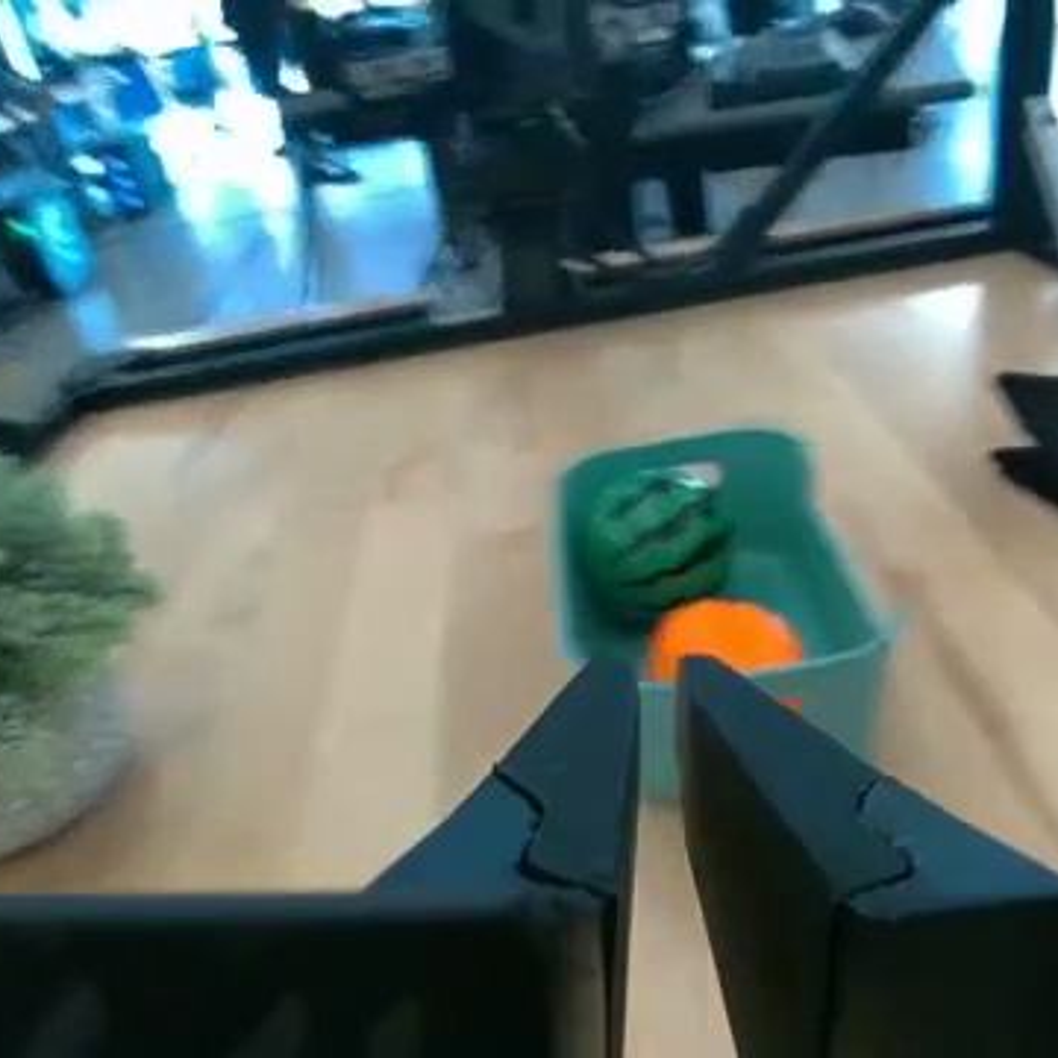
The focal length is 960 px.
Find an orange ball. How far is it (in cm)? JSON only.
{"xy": [727, 630], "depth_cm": 30.8}
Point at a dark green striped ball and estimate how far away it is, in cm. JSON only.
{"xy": [656, 530], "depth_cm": 34.4}
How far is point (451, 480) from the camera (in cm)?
52.3
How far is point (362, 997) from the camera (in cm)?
3.6
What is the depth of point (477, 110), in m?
0.641
